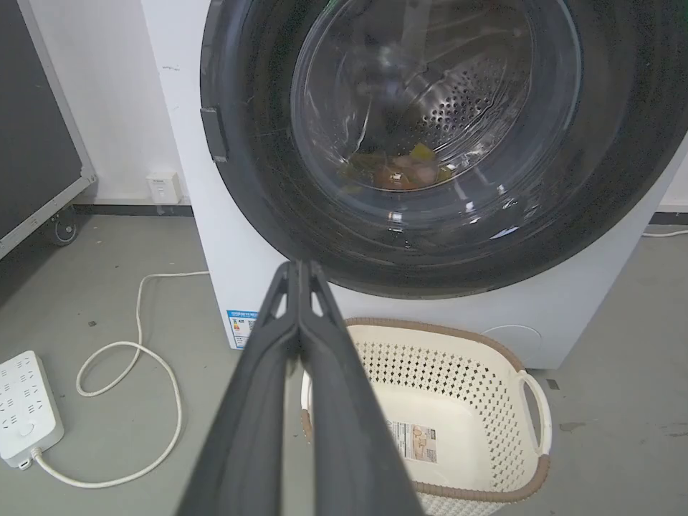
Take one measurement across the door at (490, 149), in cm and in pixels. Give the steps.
Real span ≈ 49.5 cm
Endpoints: (209, 149), (676, 149)
Apparent span = 676 − 209 = 467 px
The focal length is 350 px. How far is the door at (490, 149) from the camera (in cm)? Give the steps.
Depth = focal length × real span ÷ apparent span = 350 × 49.5 ÷ 467 = 37.1 cm
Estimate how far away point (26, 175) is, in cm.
90.8
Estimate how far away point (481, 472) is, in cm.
51.8
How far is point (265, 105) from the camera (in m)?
0.406
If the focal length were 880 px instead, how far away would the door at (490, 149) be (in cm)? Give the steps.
Depth = focal length × real span ÷ apparent span = 880 × 49.5 ÷ 467 = 93.3 cm
